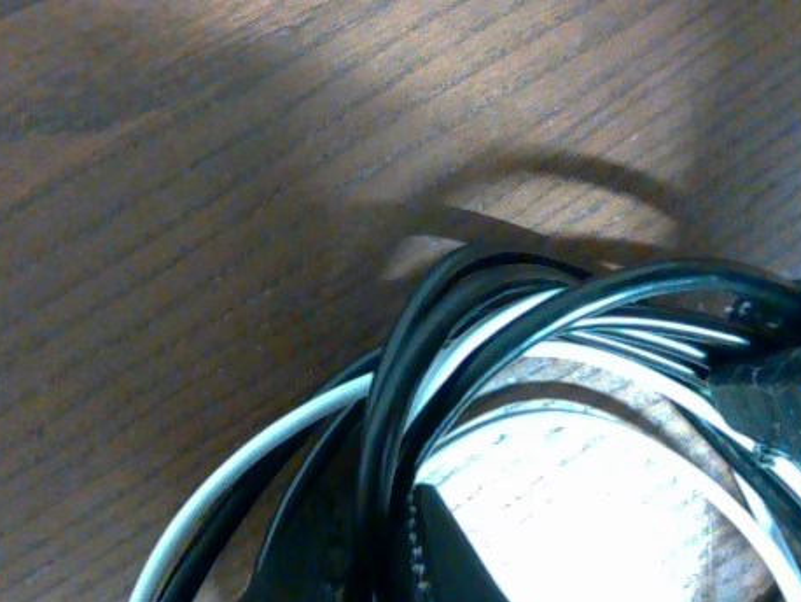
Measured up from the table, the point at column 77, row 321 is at 0 cm.
